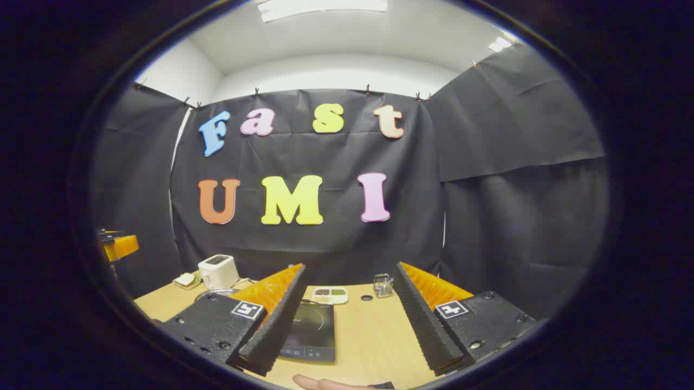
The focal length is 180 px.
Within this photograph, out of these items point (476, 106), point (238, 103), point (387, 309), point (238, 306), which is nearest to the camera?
point (238, 306)

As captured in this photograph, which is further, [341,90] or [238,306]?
[341,90]

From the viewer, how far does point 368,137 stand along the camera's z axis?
106.0 cm

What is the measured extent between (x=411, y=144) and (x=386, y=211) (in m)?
0.523

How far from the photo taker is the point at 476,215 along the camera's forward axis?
715 mm

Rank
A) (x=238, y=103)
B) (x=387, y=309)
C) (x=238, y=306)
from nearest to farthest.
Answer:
(x=238, y=306) < (x=387, y=309) < (x=238, y=103)

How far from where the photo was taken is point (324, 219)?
0.980 meters

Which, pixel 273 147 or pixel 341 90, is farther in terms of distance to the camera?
pixel 341 90

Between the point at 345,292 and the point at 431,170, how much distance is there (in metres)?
0.944

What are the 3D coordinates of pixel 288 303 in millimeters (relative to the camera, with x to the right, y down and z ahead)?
(-38, 74, 86)

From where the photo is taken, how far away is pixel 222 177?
2.978 ft

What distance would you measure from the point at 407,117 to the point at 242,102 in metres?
1.300

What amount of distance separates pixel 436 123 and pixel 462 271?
1108 mm

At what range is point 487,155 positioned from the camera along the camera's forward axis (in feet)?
2.087

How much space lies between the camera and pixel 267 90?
1.031 meters

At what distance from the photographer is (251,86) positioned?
101.6cm

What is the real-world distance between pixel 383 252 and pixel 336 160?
68.5 centimetres

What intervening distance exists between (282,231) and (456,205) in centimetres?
101.8

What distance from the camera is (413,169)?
1.037 m

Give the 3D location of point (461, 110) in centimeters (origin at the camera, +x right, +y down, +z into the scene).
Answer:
(68.2, -61.3, 77.1)

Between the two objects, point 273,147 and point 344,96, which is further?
point 344,96

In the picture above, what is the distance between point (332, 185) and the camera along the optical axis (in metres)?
1.013

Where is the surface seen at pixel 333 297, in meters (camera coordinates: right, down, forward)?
(-0.071, 0.500, 0.671)
